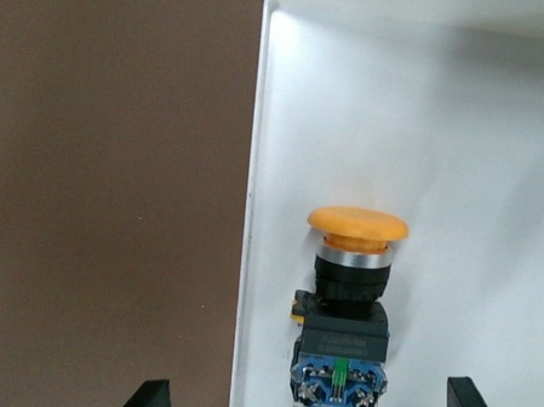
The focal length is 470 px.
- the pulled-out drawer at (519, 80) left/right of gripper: right
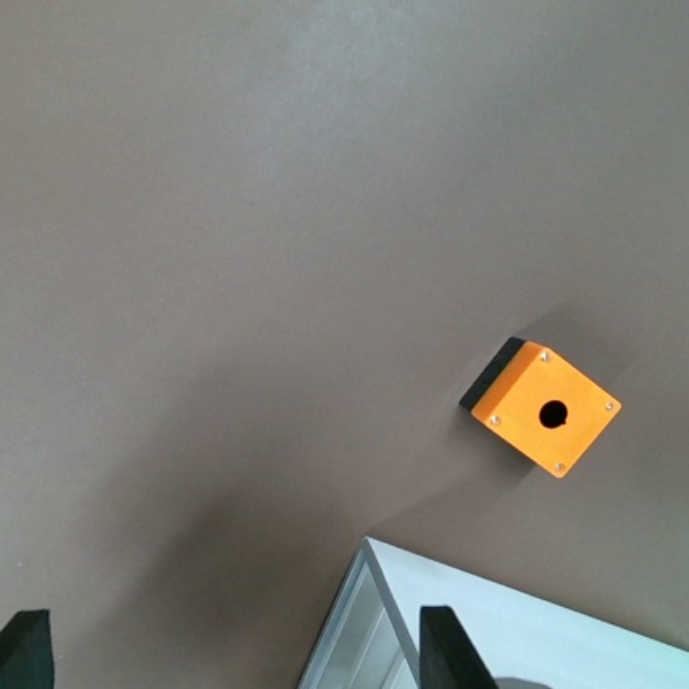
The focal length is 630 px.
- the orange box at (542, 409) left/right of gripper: right
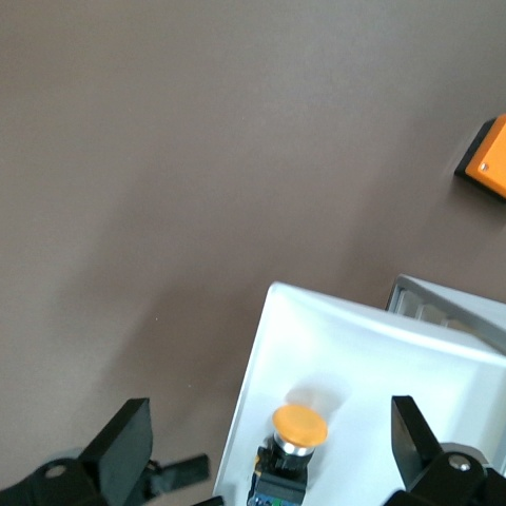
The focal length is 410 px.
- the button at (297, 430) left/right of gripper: right
